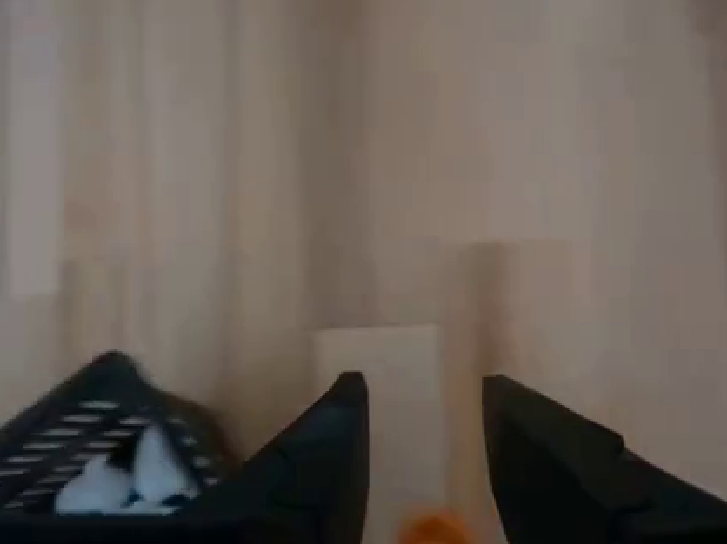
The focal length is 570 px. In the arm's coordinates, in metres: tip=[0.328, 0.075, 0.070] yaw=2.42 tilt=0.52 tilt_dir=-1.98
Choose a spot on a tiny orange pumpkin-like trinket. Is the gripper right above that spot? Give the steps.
Tiny orange pumpkin-like trinket: pixel (437, 543)
Where the gripper would land: (461, 397)
Offset right in the picture ≈ -0.009 m
Offset up in the picture ≈ -0.046 m
Picture right, in the arm's axes = (cos(yaw), sin(yaw)) = (cos(2.42), sin(2.42)) = (-0.751, 0.661)
Picture up, in the arm's axes = (-sin(yaw), cos(yaw)) = (-0.661, -0.751)
Move = offset right · picture right + offset up · picture up = -0.009 · (-0.751, 0.661) + (-0.046) · (-0.661, -0.751) = (0.037, 0.029) m
Goal = tip + move = (0.328, 0.075) + (0.037, 0.029) = (0.365, 0.104) m
Length of the move = √(0.037² + 0.029²) = 0.047 m
Lined up (within 0.02 m)? 0.047 ≥ 0.02, so no
